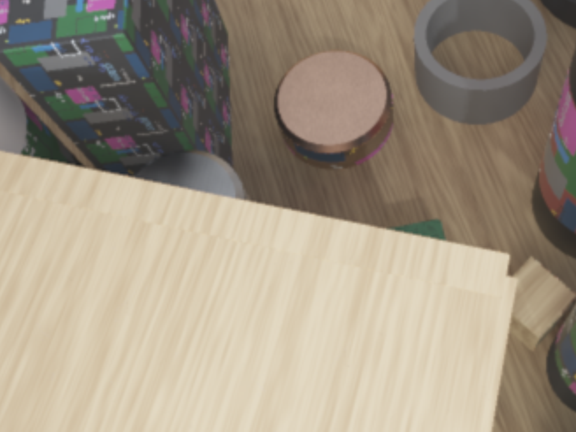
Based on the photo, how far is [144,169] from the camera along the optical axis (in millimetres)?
442

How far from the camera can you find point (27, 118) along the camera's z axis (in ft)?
1.36

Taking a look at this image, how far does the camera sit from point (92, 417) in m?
0.23

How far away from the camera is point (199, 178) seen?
43.4 cm

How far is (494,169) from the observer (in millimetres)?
523

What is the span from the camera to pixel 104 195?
259 millimetres

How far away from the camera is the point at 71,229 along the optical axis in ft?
0.84

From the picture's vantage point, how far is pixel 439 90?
20.37 inches
